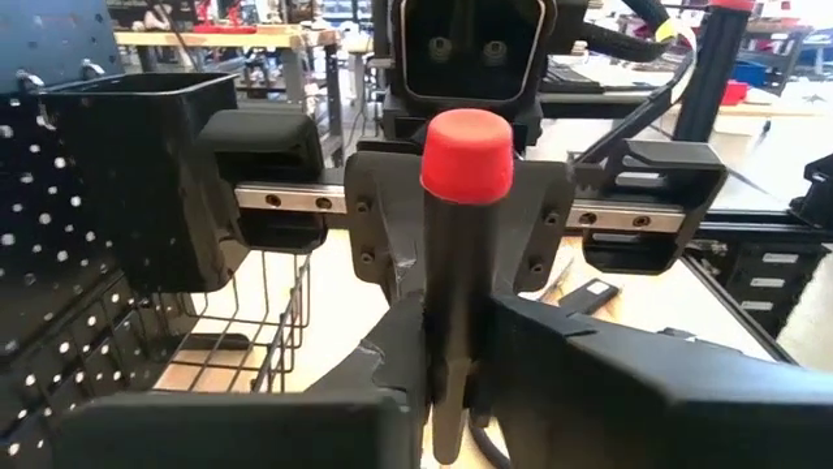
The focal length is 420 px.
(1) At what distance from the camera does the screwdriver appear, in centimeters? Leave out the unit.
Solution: 7.9
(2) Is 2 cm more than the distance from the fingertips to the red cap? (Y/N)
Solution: N
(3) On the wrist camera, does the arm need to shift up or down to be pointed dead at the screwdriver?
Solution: up
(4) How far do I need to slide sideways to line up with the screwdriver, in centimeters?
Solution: left: 0.4
